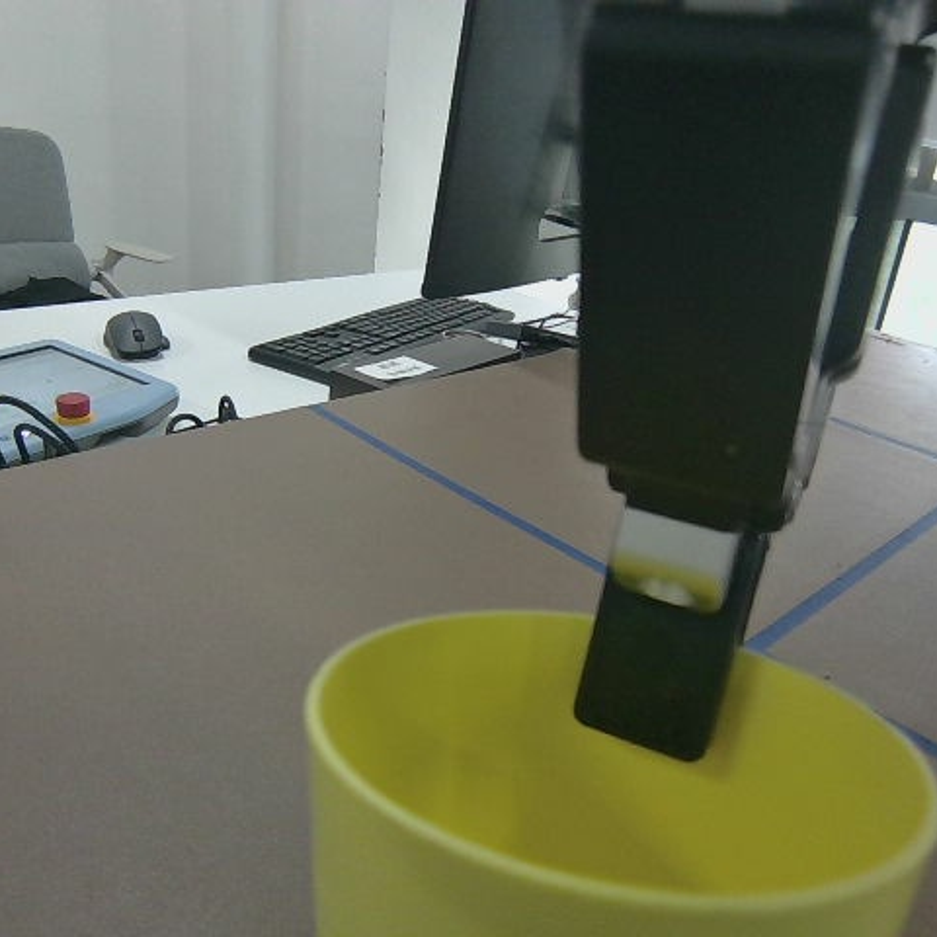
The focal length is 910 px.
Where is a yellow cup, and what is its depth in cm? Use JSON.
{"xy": [473, 814], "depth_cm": 16.4}
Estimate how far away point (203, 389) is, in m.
1.012
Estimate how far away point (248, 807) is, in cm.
34.5
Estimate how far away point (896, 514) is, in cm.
65.8
